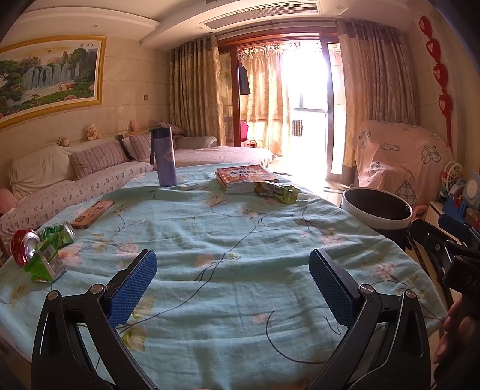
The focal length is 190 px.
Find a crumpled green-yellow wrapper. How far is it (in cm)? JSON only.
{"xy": [277, 191], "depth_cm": 46.0}
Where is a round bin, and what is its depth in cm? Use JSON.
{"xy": [378, 211], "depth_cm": 41.4}
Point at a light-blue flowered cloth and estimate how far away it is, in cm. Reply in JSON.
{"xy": [240, 240], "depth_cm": 30.6}
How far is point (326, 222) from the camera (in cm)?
32.7
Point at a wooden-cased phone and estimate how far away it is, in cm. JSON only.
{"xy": [92, 214], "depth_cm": 39.6}
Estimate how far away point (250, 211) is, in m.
0.406
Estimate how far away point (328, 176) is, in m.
2.213
